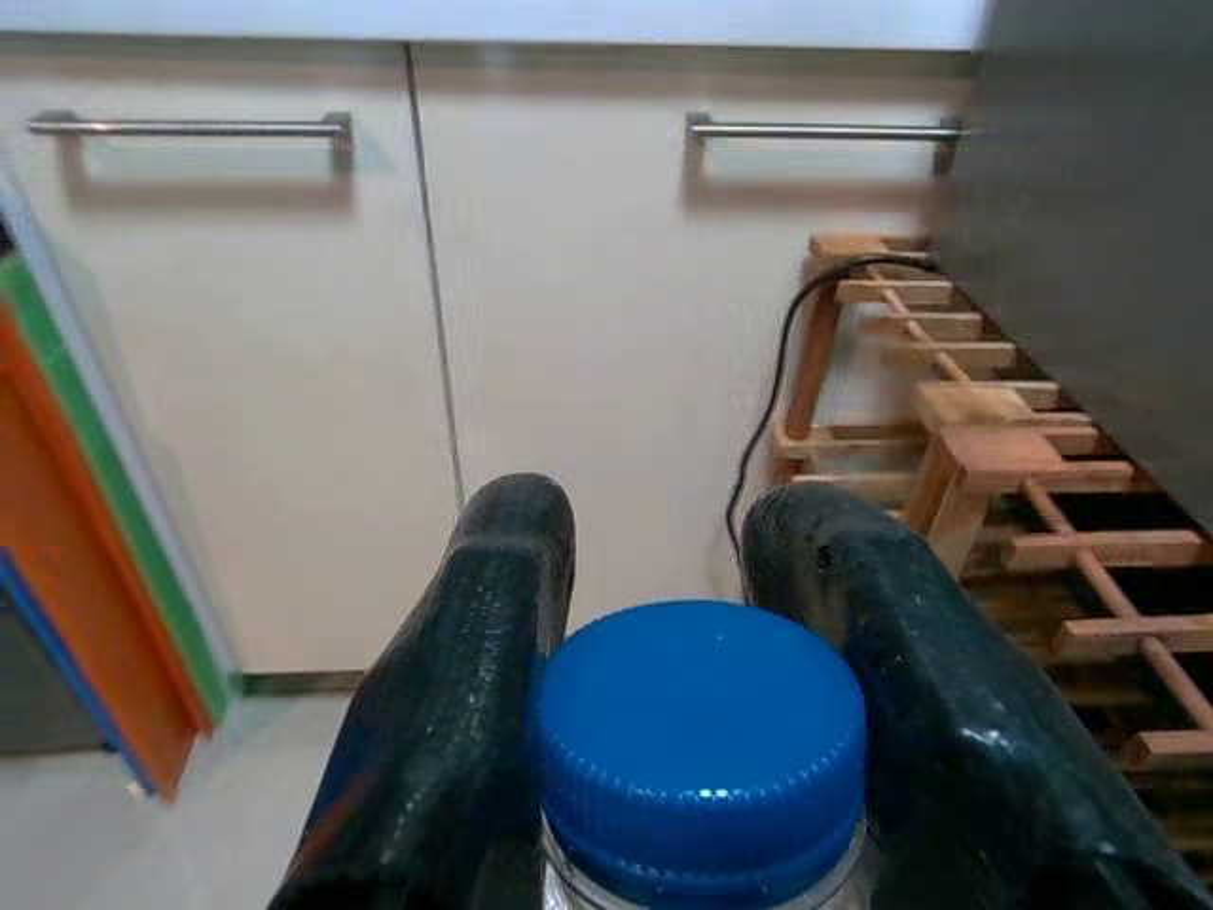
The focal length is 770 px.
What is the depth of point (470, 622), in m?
0.066
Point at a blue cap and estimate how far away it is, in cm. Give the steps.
Position in the image: (698, 744)
Edges: (539, 754), (865, 754)
Size in pixels = 865 - 539 = 326 px
Actual size ≈ 2.6 cm
Distance from the camera = focal length × actual size / size in pixels = 770 × 2.6 / 326 = 6.1 cm
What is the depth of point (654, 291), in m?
0.627
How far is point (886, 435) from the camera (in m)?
0.705
